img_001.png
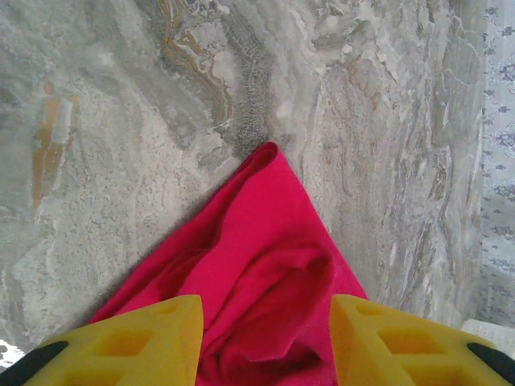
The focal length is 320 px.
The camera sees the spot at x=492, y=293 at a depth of 30.7 inches.
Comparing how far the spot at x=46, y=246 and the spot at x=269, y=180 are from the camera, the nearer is the spot at x=46, y=246.
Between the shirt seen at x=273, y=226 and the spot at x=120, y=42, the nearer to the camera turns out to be the spot at x=120, y=42.
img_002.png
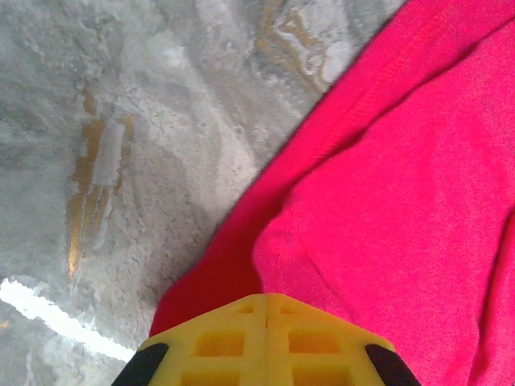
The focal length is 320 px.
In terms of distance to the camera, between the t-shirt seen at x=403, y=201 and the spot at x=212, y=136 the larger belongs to the t-shirt seen at x=403, y=201.
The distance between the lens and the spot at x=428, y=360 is 9.9 inches.
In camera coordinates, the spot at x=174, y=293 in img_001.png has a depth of 7.0 inches.
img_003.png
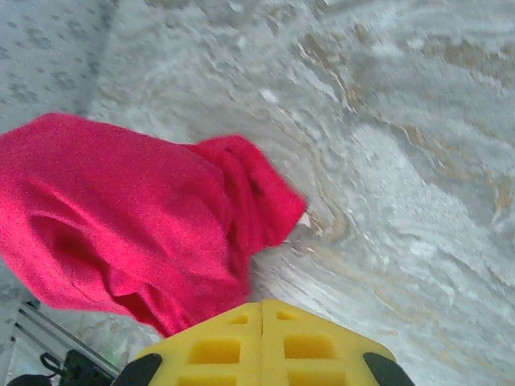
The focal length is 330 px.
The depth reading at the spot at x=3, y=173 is 8.3 inches.
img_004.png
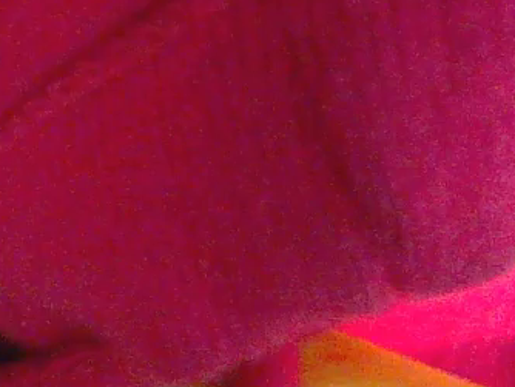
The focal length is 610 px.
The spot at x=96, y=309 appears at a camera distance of 2.5 inches.
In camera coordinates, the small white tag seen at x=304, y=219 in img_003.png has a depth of 15.4 inches.
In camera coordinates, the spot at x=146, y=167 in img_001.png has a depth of 6.5 inches.
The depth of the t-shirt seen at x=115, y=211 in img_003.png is 9.7 inches.
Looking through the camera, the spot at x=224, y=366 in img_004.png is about 2.5 inches away.
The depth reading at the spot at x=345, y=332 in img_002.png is 2.7 inches.
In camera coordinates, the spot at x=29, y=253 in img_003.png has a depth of 8.9 inches.
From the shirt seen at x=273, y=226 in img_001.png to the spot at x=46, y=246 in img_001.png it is 5.1 inches.
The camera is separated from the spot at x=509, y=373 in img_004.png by 6.1 inches.
